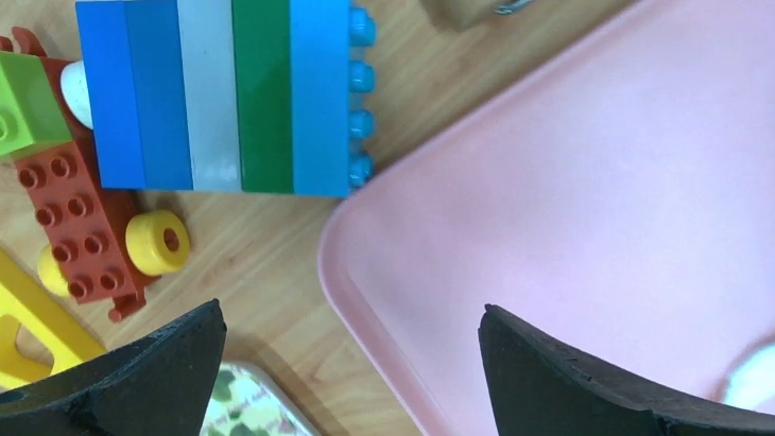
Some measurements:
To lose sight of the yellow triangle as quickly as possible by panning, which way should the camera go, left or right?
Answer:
right
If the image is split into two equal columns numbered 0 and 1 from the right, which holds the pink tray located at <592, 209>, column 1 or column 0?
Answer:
column 0
